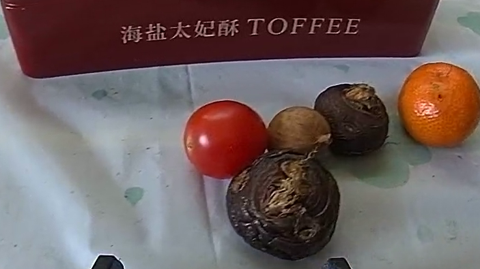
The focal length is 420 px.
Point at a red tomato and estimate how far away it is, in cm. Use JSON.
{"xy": [225, 138], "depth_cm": 14.8}
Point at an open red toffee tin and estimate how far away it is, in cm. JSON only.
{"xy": [218, 33], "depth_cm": 19.8}
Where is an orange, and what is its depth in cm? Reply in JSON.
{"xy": [440, 104], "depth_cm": 16.2}
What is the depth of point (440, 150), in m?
0.18
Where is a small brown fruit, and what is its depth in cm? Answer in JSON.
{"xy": [297, 130], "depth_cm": 15.6}
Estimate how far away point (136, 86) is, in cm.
19.8
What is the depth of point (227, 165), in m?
0.15
